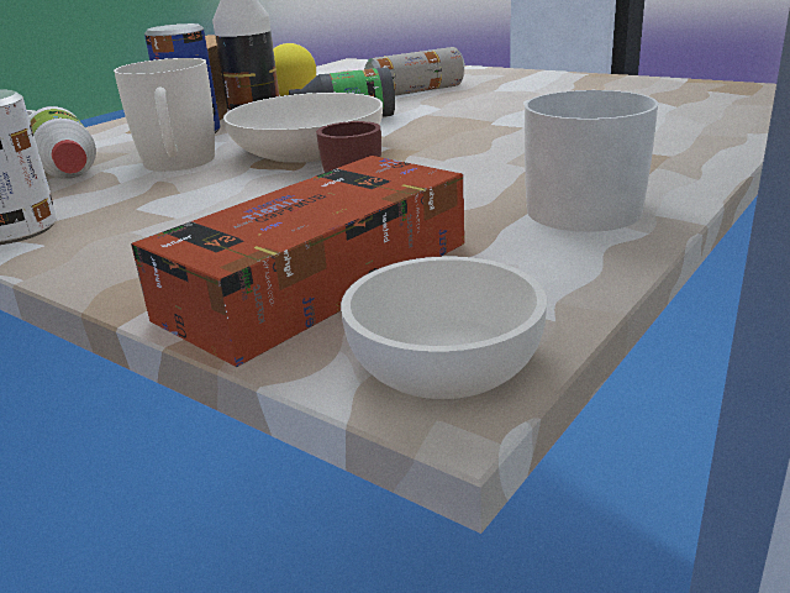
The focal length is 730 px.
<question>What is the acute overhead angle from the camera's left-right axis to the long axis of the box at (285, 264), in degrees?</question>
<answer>48</answer>
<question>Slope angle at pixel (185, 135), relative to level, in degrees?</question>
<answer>84</answer>
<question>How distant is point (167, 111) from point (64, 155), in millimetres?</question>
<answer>110</answer>
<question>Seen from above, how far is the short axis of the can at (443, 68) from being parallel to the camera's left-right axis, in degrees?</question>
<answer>66</answer>
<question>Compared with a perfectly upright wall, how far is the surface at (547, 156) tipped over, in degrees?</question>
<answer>2</answer>
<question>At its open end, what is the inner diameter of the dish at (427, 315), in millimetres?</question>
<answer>96</answer>
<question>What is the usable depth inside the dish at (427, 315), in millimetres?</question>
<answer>33</answer>
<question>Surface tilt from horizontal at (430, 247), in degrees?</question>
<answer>90</answer>
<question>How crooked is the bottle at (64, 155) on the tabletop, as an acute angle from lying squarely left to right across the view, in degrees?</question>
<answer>61</answer>
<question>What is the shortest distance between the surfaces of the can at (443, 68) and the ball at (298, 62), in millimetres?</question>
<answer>69</answer>
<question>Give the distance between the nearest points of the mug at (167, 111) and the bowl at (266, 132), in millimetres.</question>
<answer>12</answer>
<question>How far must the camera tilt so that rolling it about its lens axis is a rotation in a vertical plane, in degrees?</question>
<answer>27</answer>
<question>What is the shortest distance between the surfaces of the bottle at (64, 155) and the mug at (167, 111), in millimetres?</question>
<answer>37</answer>
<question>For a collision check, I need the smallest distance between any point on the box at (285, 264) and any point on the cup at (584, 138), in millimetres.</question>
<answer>65</answer>
